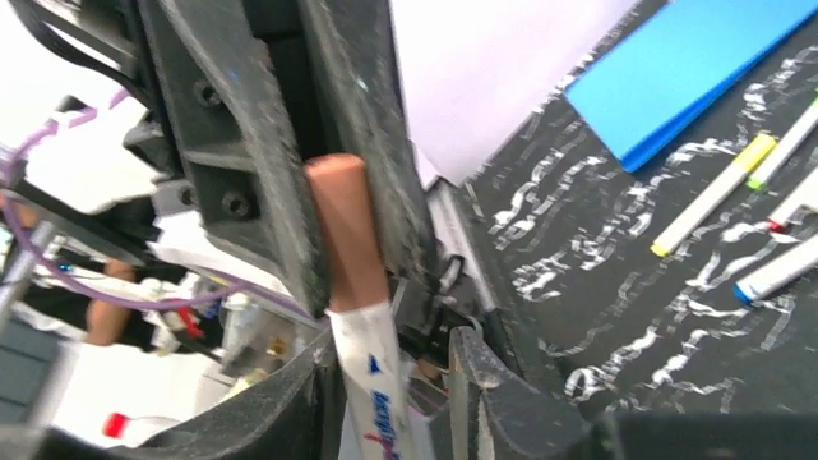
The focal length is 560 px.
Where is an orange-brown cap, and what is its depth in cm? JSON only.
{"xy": [340, 228], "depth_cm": 10.3}
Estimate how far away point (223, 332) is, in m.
1.269
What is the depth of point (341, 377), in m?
0.131
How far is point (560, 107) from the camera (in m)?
0.673
